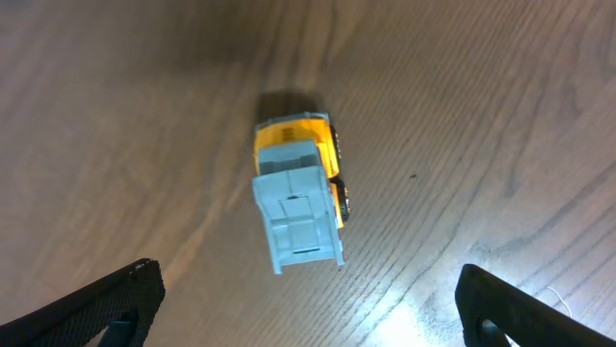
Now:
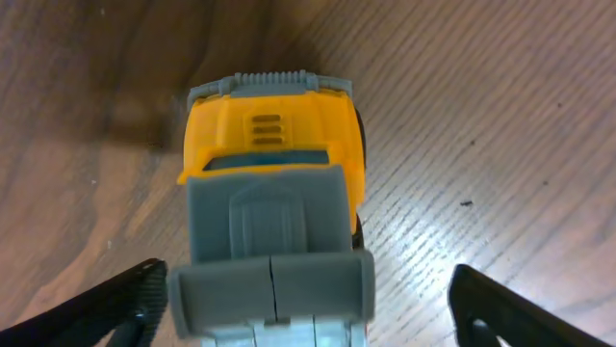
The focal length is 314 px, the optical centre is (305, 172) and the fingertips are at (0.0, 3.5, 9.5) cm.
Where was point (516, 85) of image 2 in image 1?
[424, 106]
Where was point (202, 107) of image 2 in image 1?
[262, 130]
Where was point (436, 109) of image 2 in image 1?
[382, 124]
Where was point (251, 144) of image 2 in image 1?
[282, 140]
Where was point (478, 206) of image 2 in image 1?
[421, 177]
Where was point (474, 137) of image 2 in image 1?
[408, 136]
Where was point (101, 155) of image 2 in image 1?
[215, 164]
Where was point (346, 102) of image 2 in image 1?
[323, 122]
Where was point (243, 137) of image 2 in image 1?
[278, 139]
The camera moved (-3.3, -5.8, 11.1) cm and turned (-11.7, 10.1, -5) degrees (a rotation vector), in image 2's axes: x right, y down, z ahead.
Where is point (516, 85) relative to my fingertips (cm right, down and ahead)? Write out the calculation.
In image 1: (424, 106)
Lens distortion: small
Corrected for the turn = (424, 106) rotated by (11.7, -10.1, 5) degrees = (377, 49)
Disparity in x = 377 - 516 = -139 px
Pixels from centre = 377 - 305 = 72 px
Depth = (focal length * move right - pixels from centre * move ahead) / disparity = (314 * (-3.3) - 72 * 11.1) / (-139) = (-1036.2 - 799.2) / (-139) = -1835.4 / (-139) = 13.2 cm
Right of the camera = (x - centre x) * depth / focal length = (516 - 305) * 13.2 / 314 = 8.9 cm
Down from the camera = (y - centre y) * depth / focal length = (85 - 172) * 13.2 / 314 = -3.7 cm
Offset = (right, down, depth) - fingertips = (8.9, -3.7, 13.2) - (0.0, 3.5, 9.5) = (8.9, -7.2, 3.7) cm
Between the fingers? no
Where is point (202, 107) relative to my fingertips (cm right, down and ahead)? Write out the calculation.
In image 1: (262, 130)
Lens distortion: small
Corrected for the turn = (262, 130) rotated by (11.7, -10.1, 5) degrees = (207, 52)
Disparity in y = 52 - 107 = -55 px
Pixels from centre = 52 - 172 = -120 px
Depth = (focal length * move down - pixels from centre * move ahead) / disparity = (314 * (-5.8) - (-120) * 11.1) / (-55) = (-1821.2 - (-1332)) / (-55) = -489.2 / (-55) = 8.9 cm
Right of the camera = (x - centre x) * depth / focal length = (202 - 305) * 8.9 / 314 = -2.9 cm
Down from the camera = (y - centre y) * depth / focal length = (107 - 172) * 8.9 / 314 = -1.8 cm
Offset = (right, down, depth) - fingertips = (-2.9, -1.8, 8.9) - (0.0, 3.5, 9.5) = (-2.9, -5.3, -0.6) cm
Between the fingers? no
